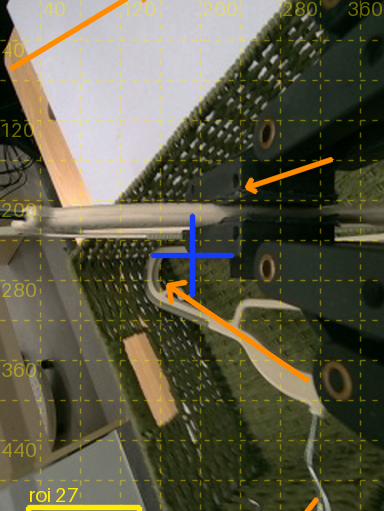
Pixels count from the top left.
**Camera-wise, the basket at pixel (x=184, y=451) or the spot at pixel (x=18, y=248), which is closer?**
the basket at pixel (x=184, y=451)

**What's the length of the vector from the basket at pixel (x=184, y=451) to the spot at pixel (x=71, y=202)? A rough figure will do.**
Estimated: 0.43 meters.

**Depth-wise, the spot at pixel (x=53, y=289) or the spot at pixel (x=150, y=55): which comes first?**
Closer: the spot at pixel (x=150, y=55)

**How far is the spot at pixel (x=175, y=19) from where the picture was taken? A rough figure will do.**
Estimated at 0.39 meters.

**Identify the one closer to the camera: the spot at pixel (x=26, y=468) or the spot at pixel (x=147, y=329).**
Should be the spot at pixel (x=147, y=329).

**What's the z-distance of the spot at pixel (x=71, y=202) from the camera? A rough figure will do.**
0.58 meters, roughly.

